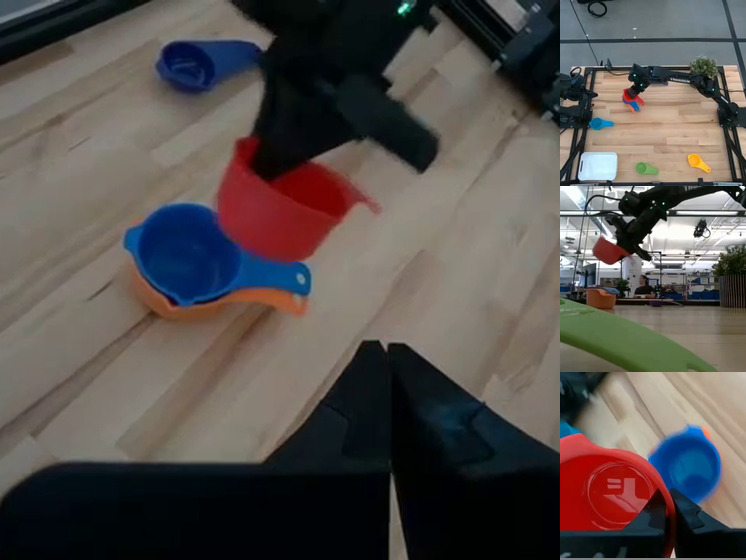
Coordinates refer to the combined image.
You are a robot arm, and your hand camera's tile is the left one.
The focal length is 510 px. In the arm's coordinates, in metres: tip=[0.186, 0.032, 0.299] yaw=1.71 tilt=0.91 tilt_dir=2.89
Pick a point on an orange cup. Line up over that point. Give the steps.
Orange cup: pixel (245, 296)
Going straight down, the gripper lands at: (170, 492)
Error right in the picture ~ 0.026 m
Error up in the picture ~ 0.137 m
Picture right, in the arm's axes = (cos(yaw), sin(yaw)) = (cos(1.71), sin(1.71)) = (-0.139, 0.990)
Picture up, in the arm's axes = (-sin(yaw), cos(yaw)) = (-0.990, -0.139)
Move = error right * picture right + error up * picture up = 0.026 * (-0.139, 0.990) + 0.137 * (-0.990, -0.139) = (-0.139, 0.007) m
Goal = tip + move = (0.186, 0.032) + (-0.139, 0.007) = (0.047, 0.039) m
Distance to move = sqrt((-0.139)**2 + 0.007**2) = 0.139 m
Lined up before moving (within 0.02 m)? 0.139 >= 0.02, so no
